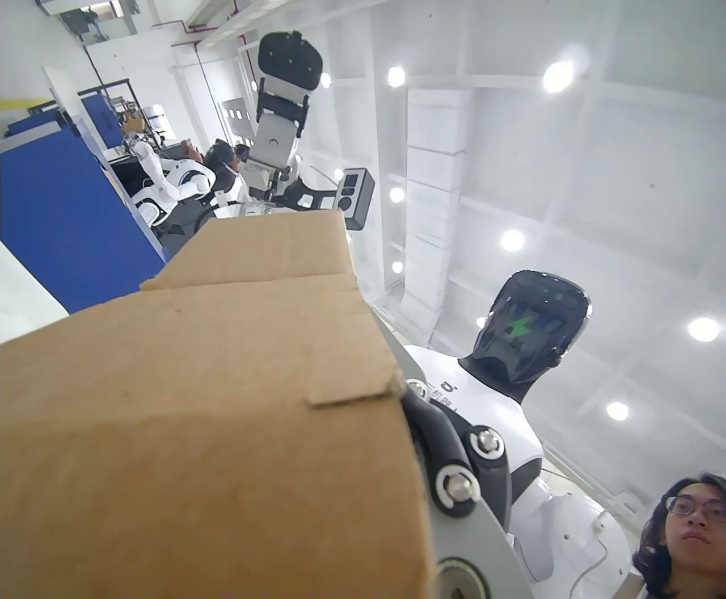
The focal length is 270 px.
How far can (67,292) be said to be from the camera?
87.3 cm

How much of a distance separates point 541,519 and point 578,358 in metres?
5.640

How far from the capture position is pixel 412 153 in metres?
4.922

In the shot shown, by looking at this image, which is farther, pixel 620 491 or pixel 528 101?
pixel 620 491

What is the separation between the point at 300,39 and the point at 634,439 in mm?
6877

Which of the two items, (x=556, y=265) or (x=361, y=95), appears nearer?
(x=556, y=265)

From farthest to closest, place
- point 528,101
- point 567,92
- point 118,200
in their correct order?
point 528,101, point 567,92, point 118,200

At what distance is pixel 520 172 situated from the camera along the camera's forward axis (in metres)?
4.116

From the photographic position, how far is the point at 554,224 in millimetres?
4106

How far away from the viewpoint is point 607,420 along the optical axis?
4546mm

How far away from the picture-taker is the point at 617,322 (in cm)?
399.6

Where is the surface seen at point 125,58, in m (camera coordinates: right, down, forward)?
(-5.518, -6.000, 5.842)

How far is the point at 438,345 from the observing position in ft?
23.830

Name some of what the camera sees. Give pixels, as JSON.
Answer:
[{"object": "carton wall", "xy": [198, 425]}]

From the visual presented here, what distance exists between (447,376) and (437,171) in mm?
5182

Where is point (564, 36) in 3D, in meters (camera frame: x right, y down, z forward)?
(2.566, -3.300, 2.916)

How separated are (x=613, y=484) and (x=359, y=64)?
9.650m

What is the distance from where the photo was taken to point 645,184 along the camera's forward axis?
309.1cm
